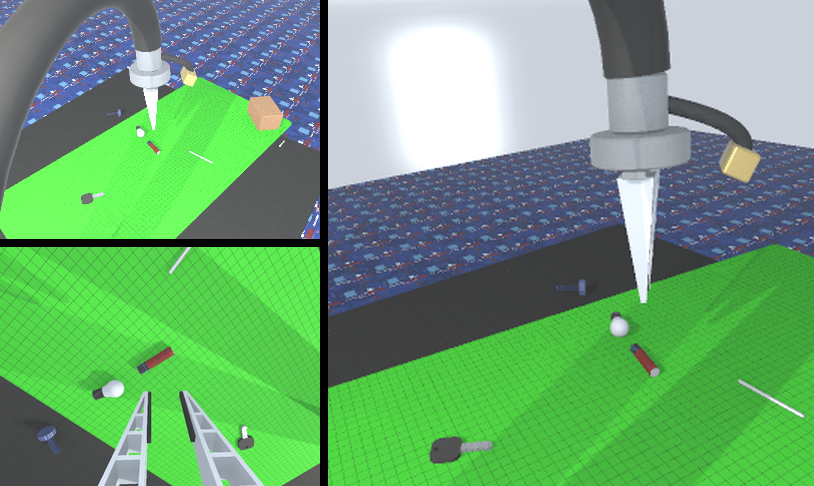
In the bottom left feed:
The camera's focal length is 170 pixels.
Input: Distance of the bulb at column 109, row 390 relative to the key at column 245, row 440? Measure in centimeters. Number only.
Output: 21.6
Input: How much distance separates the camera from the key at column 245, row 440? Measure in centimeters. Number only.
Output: 26.1
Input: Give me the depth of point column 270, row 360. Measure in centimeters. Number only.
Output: 21.5
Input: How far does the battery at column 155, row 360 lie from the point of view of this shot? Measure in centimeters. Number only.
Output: 18.7
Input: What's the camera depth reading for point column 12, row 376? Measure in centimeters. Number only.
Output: 18.8
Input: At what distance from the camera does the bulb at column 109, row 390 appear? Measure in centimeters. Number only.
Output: 18.7
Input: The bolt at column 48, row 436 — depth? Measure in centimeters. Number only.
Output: 20.4
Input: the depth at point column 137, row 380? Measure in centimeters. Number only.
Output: 20.6
